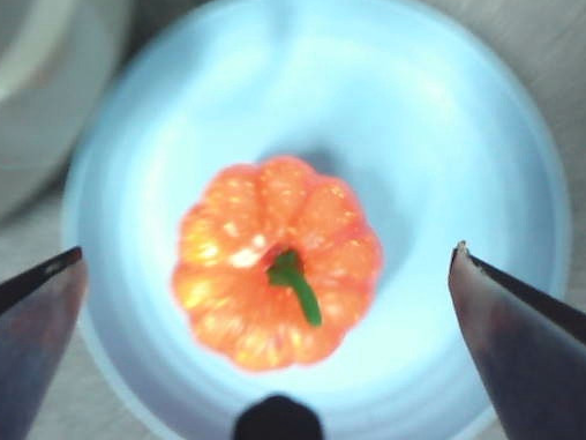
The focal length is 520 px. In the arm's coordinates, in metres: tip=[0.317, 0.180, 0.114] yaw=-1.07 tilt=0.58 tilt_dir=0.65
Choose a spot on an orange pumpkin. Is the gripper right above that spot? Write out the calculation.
Orange pumpkin: pixel (277, 271)
Where the gripper would land: (280, 263)
Gap right in the picture ≈ 0.000 m
Gap up in the picture ≈ -0.002 m
Picture right, in the arm's axes = (cos(yaw), sin(yaw)) = (cos(-1.07), sin(-1.07)) = (0.480, -0.877)
Picture up, in the arm's axes = (-sin(yaw), cos(yaw)) = (0.877, 0.480)
Move = gap right × picture right + gap up × picture up = 0.000 × (0.480, -0.877) + (-0.002) × (0.877, 0.480) = (-0.002, -0.001) m
New position = tip + move = (0.317, 0.180) + (-0.002, -0.001) = (0.315, 0.179) m
Distance to move = √((-0.002)² + (-0.001)²) = 0.002 m
Lined up (within 0.02 m)? 0.002 < 0.02, so yes
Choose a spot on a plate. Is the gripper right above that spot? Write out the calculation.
Plate: pixel (346, 76)
Where the gripper would land: (280, 263)
Gap right in the picture ≈ 0.026 m
Gap up in the picture ≈ 0.084 m
Picture right, in the arm's axes = (cos(yaw), sin(yaw)) = (cos(-1.07), sin(-1.07)) = (0.480, -0.877)
Picture up, in the arm's axes = (-sin(yaw), cos(yaw)) = (0.877, 0.480)
Move = gap right × picture right + gap up × picture up = 0.026 × (0.480, -0.877) + 0.084 × (0.877, 0.480) = (0.086, 0.018) m
New position = tip + move = (0.317, 0.180) + (0.086, 0.018) = (0.403, 0.198) m
Distance to move = √(0.086² + 0.018²) = 0.088 m
Lined up (within 0.02 m)? 0.088 ≥ 0.02, so no
